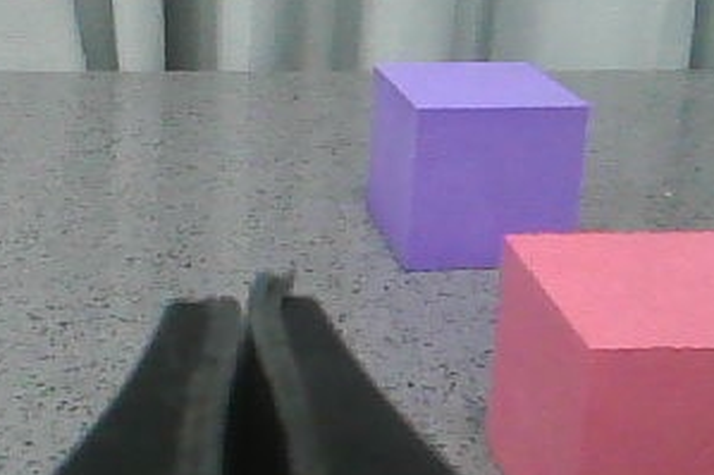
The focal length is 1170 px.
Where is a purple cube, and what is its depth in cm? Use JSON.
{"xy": [478, 146], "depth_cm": 39.5}
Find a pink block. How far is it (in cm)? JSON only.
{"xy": [679, 390], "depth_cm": 23.8}
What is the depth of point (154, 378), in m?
0.100
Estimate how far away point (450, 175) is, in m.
0.397
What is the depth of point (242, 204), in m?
0.463
